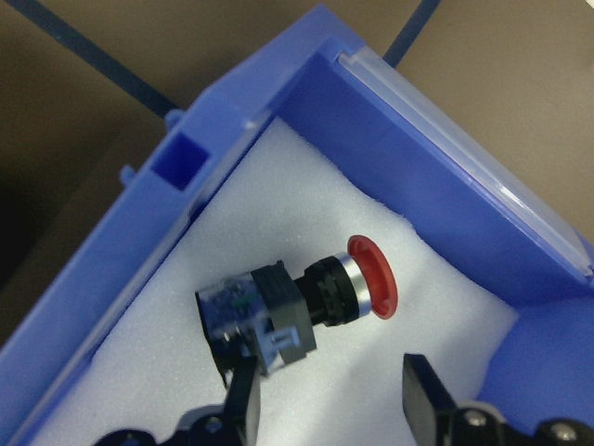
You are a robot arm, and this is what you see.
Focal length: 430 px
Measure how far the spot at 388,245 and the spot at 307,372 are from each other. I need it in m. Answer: 0.075 m
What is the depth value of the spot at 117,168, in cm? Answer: 21.4 cm
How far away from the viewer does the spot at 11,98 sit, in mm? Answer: 203 mm
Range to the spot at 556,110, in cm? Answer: 28.5 cm
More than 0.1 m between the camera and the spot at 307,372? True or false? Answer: True
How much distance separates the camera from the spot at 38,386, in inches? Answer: 3.2 in
